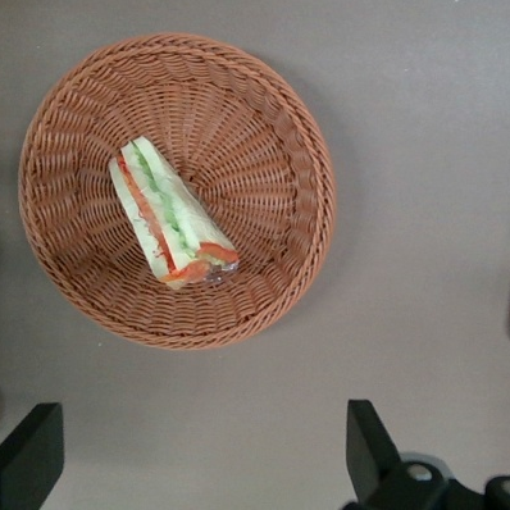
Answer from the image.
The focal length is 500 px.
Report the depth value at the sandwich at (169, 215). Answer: Approx. 0.411 metres
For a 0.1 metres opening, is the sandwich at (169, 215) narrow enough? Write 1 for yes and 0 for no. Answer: 1
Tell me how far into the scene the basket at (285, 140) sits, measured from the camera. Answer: Approx. 0.472 metres
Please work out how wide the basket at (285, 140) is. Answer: Approx. 0.289 metres
